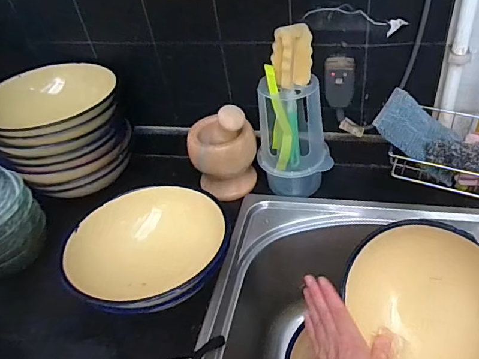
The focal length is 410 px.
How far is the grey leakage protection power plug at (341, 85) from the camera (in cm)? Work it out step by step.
Opposite edges: (340, 55), (339, 108)
True size ≈ 7.9 cm
Apparent size = √((340 − 339)² + (108 − 55)²) = 53 px
Distance from the camera = focal length × true size / apparent size = 410 × 7.9 / 53 = 61.1 cm
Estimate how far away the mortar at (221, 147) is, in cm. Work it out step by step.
Opposite edges: (224, 105), (224, 201)
True size ≈ 15.1 cm
Apparent size = 201 − 105 = 96 px
Distance from the camera = focal length × true size / apparent size = 410 × 15.1 / 96 = 64.5 cm
